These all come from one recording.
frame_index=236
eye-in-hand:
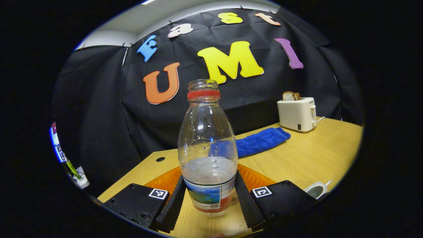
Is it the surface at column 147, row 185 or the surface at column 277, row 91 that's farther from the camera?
surface at column 277, row 91
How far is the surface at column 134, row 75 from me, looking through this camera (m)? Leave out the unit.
0.577
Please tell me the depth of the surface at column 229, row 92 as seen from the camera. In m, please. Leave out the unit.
0.512
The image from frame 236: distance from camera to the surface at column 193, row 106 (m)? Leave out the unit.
0.095
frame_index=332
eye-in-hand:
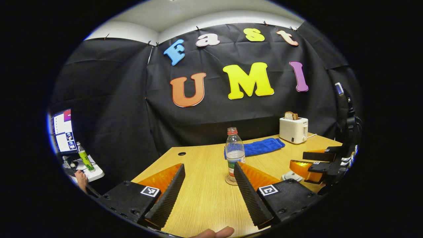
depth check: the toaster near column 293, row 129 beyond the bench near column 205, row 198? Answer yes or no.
yes
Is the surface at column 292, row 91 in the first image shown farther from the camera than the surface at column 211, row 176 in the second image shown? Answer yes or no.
yes
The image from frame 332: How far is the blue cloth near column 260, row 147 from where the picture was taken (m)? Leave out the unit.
0.492
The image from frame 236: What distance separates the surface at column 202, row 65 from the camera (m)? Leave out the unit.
0.518
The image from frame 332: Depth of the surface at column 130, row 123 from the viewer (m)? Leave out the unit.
0.589
